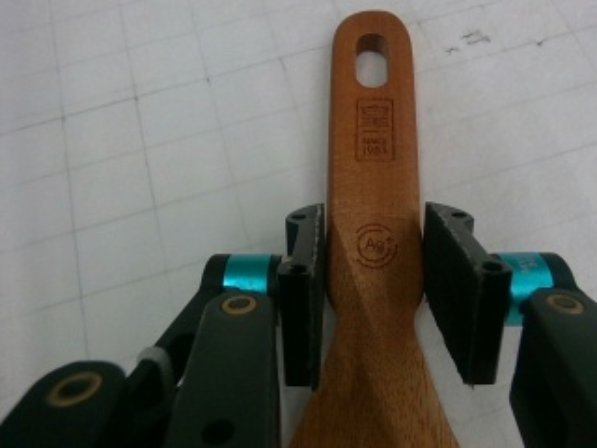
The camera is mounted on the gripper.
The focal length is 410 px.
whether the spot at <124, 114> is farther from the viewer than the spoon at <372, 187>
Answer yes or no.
Yes
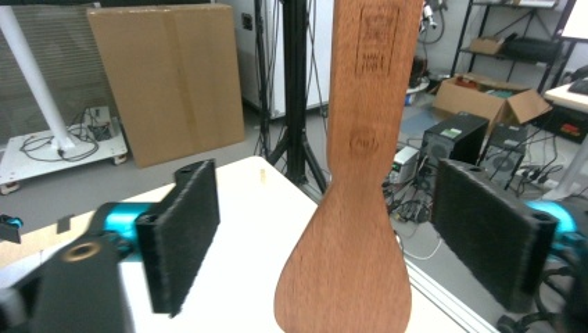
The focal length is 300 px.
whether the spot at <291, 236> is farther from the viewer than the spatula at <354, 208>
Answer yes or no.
Yes
